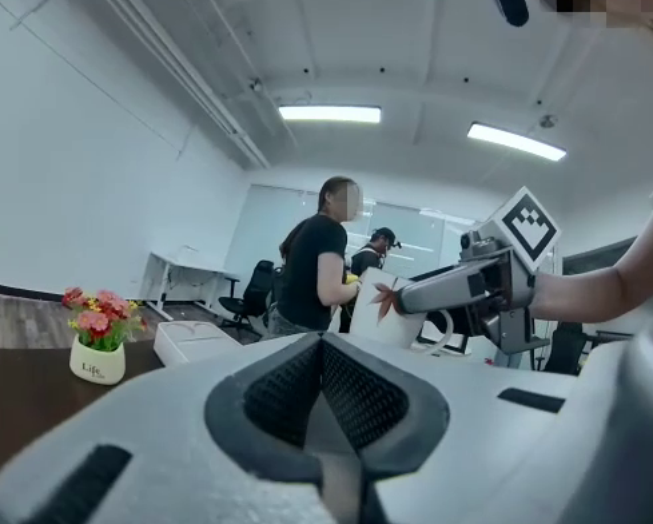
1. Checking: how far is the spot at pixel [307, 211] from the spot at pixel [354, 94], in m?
1.808
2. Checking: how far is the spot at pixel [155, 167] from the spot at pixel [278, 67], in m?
2.192
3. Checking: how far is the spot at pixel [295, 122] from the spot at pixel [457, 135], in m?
2.687
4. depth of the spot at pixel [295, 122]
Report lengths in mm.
2943
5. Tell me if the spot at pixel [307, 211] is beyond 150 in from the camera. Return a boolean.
False
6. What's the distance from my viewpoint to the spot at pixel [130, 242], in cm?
175.5
